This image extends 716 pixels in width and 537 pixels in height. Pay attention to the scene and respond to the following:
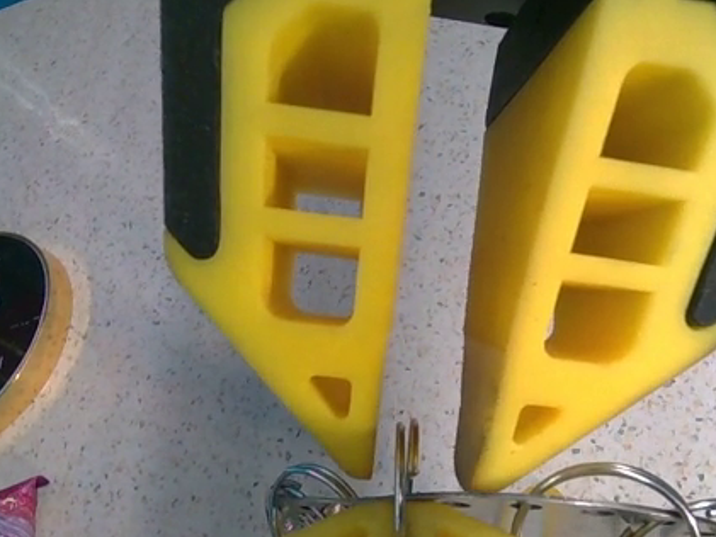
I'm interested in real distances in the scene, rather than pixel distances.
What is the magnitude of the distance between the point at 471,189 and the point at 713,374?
0.512 ft

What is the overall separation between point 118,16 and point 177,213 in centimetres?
59.2

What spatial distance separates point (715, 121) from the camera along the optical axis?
0.216ft

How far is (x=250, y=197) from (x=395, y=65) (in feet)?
0.066

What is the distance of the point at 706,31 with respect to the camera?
2.47 inches

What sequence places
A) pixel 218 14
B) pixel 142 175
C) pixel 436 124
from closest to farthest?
pixel 218 14 < pixel 436 124 < pixel 142 175

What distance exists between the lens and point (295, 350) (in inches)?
2.99

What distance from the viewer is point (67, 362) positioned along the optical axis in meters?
0.411

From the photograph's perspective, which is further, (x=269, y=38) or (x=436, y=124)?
(x=436, y=124)

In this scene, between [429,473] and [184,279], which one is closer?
[184,279]

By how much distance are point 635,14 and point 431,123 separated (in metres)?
0.343

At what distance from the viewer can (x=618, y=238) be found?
7.7 centimetres

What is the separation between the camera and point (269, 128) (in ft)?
0.223

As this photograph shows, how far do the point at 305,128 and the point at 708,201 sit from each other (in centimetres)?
4.3

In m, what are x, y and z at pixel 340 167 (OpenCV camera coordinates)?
(-0.002, -0.011, 0.075)

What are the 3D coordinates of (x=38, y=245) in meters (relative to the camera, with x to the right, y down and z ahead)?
(-0.224, -0.016, 0.476)

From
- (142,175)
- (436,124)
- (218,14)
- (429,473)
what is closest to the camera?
(218,14)

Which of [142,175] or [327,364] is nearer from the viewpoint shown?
[327,364]

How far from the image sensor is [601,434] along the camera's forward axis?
0.903 feet

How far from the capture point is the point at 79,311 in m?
0.429

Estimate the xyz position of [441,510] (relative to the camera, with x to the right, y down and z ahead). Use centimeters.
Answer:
(1.1, 3.2, 8.4)

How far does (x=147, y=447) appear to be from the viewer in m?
0.359

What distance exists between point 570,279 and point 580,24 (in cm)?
2.6
